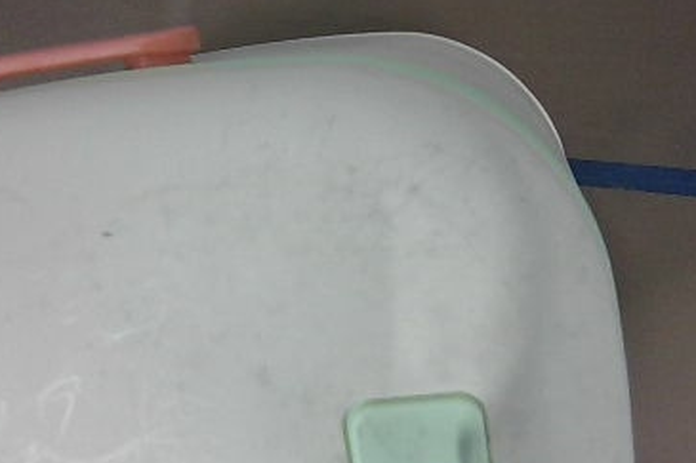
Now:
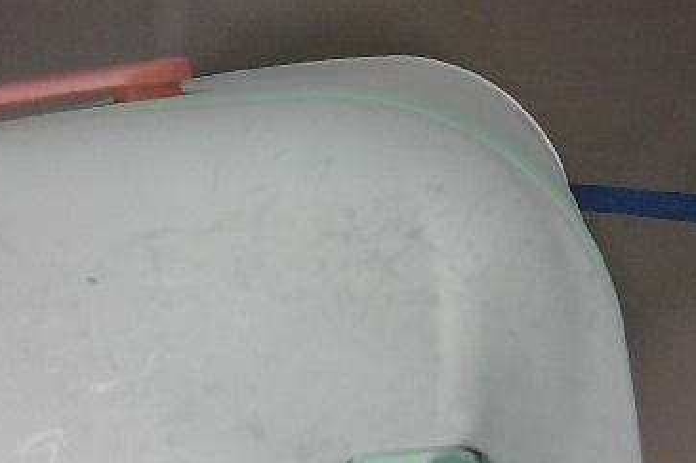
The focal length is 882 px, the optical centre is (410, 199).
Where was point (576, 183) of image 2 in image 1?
[574, 158]
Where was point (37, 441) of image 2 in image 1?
[54, 388]
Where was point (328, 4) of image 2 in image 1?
out of view
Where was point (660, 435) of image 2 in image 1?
[655, 405]
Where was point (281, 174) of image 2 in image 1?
[286, 133]
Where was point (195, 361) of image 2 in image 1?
[205, 311]
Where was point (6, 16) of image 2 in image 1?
out of view
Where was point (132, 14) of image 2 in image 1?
out of view
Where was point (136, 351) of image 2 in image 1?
[149, 302]
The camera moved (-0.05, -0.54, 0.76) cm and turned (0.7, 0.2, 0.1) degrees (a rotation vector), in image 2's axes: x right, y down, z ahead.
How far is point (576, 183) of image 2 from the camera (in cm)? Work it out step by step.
In image 1: (574, 158)
Lens distortion: small
With the camera's turn undone = (574, 158) rotated by (-0.7, -0.2, -0.1) degrees = (571, 169)
Disparity in y = 169 - 183 = -14 px
Pixels from centre = 169 - 199 = -30 px
Depth = (focal length * move down - pixels from centre * move ahead) / disparity = (882 * (-0.54) - (-30) * 0.76) / (-14) = (-476.28 - (-22.8)) / (-14) = -453.48 / (-14) = 32.4 cm
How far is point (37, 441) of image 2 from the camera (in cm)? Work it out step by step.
In image 1: (54, 388)
Lens distortion: small
With the camera's turn undone = (54, 388) rotated by (-0.7, -0.2, -0.1) degrees = (50, 400)
Disparity in y = 400 - 441 = -41 px
Pixels from centre = 400 - 199 = 201 px
Depth = (focal length * move down - pixels from centre * move ahead) / disparity = (882 * (-0.54) - 201 * 0.76) / (-41) = (-476.28 - 152.76) / (-41) = -629.04 / (-41) = 15.3 cm
